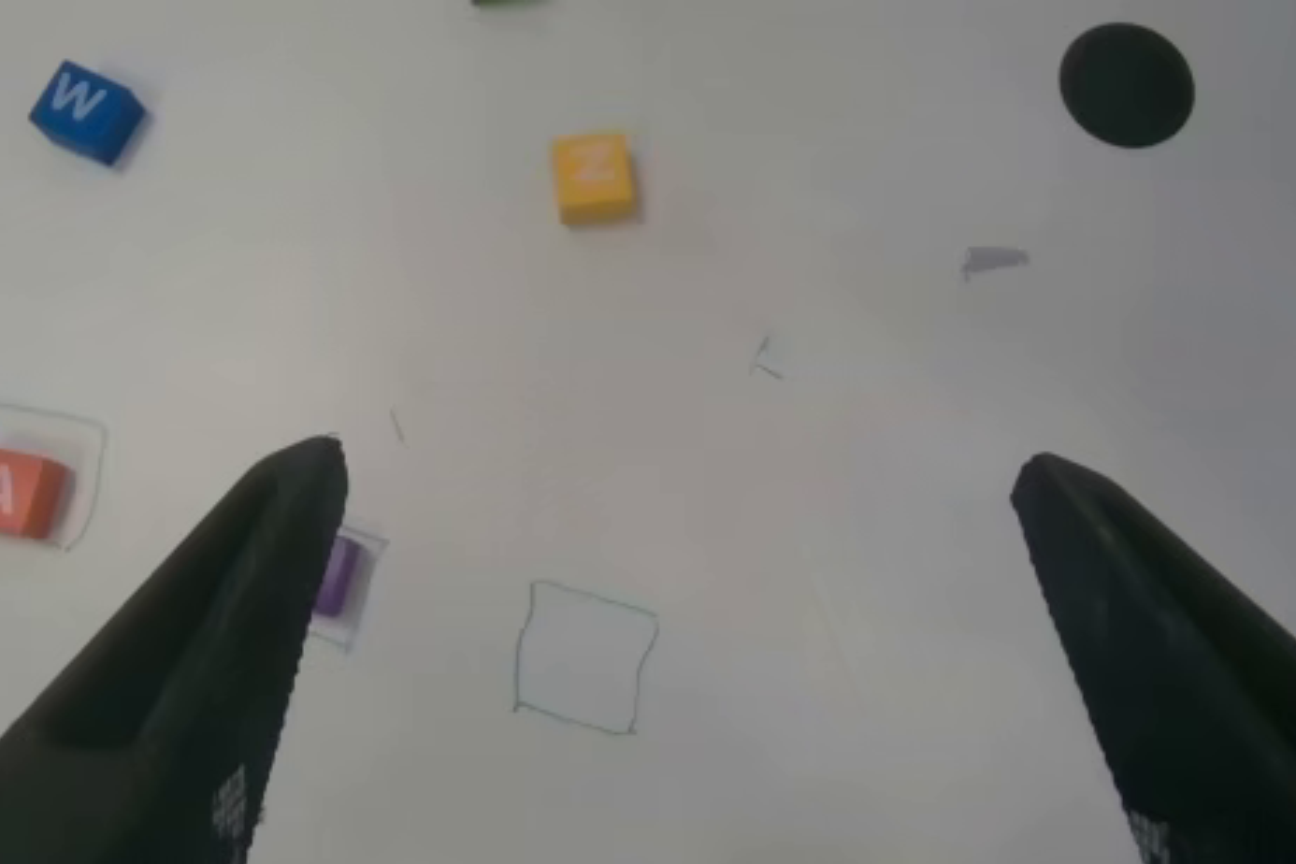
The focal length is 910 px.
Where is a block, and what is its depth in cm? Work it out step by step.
Position in the image: (88, 113)
Edges: (71, 146), (104, 78)
Size in pixels = √((104 − 71)² + (146 − 78)²) = 76 px
True size ≈ 3.0 cm
Depth = focal length × true size / size in pixels = 910 × 3.0 / 76 = 35.9 cm
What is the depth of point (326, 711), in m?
0.339
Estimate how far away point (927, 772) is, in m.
0.343
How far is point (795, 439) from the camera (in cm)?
36.1
